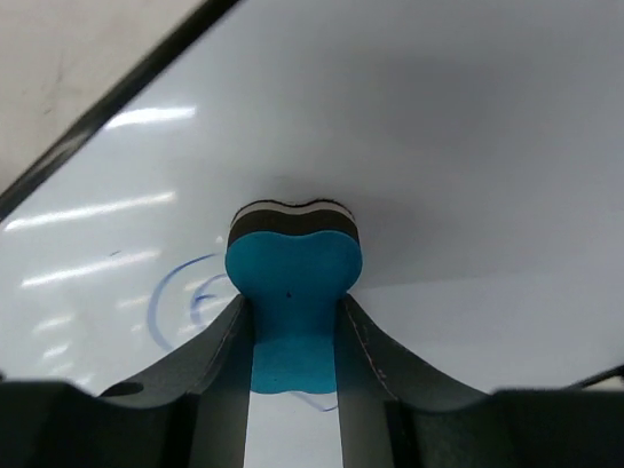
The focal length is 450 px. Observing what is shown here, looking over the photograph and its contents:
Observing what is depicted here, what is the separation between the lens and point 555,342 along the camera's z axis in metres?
0.187

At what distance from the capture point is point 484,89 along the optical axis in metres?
0.127

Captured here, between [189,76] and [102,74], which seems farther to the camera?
[102,74]

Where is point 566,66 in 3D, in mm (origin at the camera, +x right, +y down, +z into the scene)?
(69, -45, 125)

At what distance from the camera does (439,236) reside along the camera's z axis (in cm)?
15.4

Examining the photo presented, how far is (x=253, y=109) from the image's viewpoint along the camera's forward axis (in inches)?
4.91

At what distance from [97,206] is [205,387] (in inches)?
3.51

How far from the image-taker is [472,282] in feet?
0.545

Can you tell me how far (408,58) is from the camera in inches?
4.75

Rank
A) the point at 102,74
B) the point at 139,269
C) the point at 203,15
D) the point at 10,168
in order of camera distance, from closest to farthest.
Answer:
1. the point at 203,15
2. the point at 139,269
3. the point at 102,74
4. the point at 10,168

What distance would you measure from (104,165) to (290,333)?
0.079 meters

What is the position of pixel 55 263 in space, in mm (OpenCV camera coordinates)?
(-88, 10, 149)

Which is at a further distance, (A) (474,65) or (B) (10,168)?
(B) (10,168)

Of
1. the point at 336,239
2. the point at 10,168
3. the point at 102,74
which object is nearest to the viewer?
the point at 336,239

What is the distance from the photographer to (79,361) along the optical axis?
0.579 feet

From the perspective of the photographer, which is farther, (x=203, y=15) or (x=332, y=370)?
(x=332, y=370)

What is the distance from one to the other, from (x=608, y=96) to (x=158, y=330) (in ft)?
0.550

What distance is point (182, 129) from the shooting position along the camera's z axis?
4.97 inches

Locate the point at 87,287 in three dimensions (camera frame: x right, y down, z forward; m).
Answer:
(-0.080, 0.019, 0.156)

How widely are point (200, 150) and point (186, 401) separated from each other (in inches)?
3.36

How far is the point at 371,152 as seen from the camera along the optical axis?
13.5 cm

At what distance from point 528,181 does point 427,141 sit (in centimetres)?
3.7

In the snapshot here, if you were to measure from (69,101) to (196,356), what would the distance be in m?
0.306
